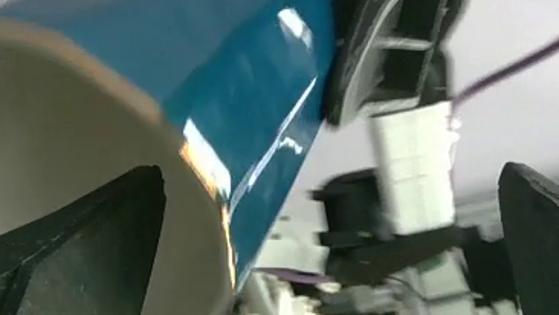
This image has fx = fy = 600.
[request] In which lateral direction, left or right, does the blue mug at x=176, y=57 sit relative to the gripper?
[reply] Left
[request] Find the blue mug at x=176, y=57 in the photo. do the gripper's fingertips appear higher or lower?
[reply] Lower
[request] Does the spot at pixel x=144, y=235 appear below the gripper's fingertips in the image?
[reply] Yes
